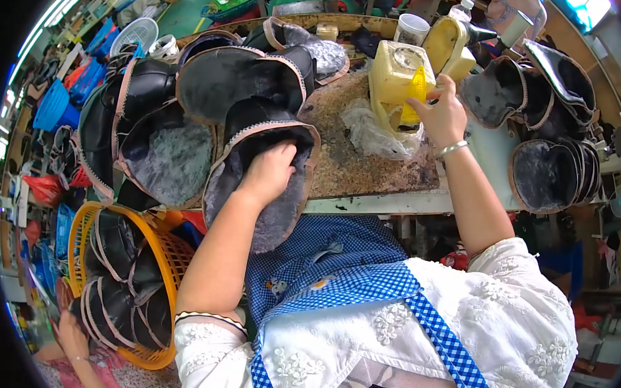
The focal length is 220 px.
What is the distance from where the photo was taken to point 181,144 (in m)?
0.420

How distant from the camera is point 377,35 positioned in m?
0.501

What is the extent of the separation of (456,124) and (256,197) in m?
0.329

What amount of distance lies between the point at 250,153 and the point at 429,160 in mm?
360

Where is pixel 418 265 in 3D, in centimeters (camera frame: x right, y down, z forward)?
(13.5, 9.1, 24.6)

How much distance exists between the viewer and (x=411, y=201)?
0.429 metres

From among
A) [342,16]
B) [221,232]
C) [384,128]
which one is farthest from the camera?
[342,16]

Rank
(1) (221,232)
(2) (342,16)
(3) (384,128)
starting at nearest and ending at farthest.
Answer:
(1) (221,232)
(3) (384,128)
(2) (342,16)

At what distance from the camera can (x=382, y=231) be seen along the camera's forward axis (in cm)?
53.6

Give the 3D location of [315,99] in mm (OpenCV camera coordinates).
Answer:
(9, -206, 455)

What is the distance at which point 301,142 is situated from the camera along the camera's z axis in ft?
1.352

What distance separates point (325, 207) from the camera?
1.429ft

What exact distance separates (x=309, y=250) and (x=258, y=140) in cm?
30.6

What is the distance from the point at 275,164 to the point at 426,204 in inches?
12.71

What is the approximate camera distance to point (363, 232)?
53.5 centimetres

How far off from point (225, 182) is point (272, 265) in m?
0.294

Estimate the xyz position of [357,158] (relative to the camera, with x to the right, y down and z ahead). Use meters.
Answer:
(0.091, -0.070, 0.421)

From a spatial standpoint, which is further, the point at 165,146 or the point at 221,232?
the point at 165,146

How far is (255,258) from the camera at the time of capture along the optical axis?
574mm

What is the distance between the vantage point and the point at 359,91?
460mm

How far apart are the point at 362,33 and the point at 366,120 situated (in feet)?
1.139

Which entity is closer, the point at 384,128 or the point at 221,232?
the point at 221,232

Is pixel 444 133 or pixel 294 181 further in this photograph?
pixel 294 181
